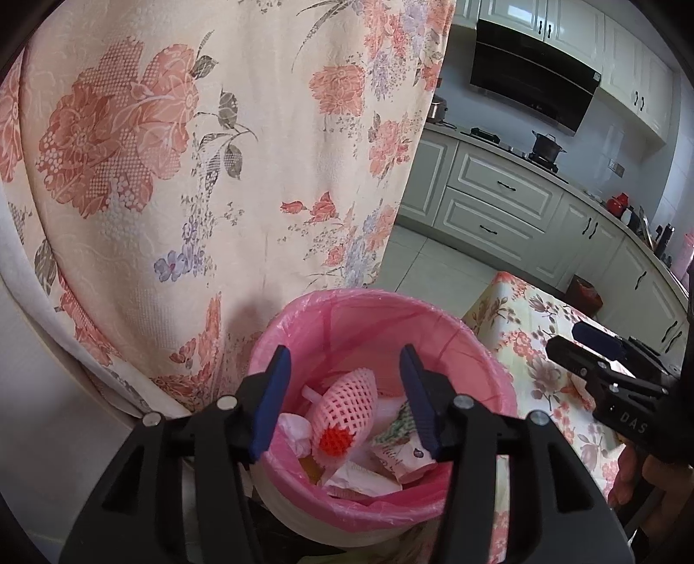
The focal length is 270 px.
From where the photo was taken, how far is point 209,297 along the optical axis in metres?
0.198

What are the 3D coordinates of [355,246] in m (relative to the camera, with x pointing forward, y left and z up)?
(0.511, -0.016, 0.069)

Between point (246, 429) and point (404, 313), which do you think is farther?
point (404, 313)

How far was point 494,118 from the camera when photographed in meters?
1.546

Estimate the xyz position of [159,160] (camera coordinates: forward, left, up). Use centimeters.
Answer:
(10.4, 9.7, 6.4)

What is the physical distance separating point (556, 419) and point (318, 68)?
53.6 cm

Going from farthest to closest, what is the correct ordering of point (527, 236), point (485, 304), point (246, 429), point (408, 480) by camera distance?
point (527, 236)
point (485, 304)
point (408, 480)
point (246, 429)

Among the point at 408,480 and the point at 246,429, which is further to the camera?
the point at 408,480

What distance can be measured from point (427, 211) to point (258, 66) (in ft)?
5.722

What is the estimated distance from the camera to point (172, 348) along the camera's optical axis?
0.513 feet

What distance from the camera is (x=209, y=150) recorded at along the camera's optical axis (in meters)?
0.159

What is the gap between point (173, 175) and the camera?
0.118 metres

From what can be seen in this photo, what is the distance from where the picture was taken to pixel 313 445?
0.773ft

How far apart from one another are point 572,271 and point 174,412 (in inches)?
82.61

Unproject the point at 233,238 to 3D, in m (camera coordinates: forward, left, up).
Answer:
(0.230, 0.105, 0.041)

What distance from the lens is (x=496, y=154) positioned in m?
1.313

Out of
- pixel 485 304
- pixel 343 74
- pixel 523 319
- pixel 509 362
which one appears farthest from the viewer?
pixel 485 304

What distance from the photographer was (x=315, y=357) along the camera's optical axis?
1.095 ft

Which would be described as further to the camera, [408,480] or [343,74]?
[408,480]

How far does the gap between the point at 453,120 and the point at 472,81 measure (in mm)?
390

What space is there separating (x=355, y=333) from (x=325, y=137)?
0.237m

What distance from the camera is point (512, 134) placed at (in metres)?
1.540

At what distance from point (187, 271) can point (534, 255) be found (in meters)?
1.932
